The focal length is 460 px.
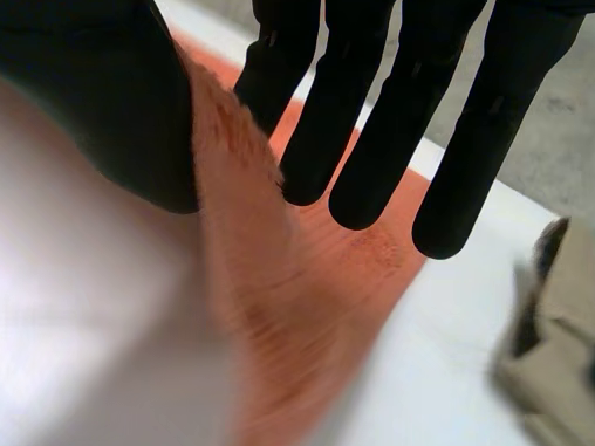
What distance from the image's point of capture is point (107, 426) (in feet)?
0.65

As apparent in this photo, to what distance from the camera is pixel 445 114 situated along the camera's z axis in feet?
1.89

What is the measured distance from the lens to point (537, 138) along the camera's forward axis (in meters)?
0.55

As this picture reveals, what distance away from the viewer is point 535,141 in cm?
55.1

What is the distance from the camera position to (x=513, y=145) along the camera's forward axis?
22.02 inches

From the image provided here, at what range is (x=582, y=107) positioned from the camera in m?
0.52

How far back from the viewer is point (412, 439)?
0.816 feet

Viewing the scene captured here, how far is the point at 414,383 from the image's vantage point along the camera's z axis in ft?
0.90

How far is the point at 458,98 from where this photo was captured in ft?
1.85
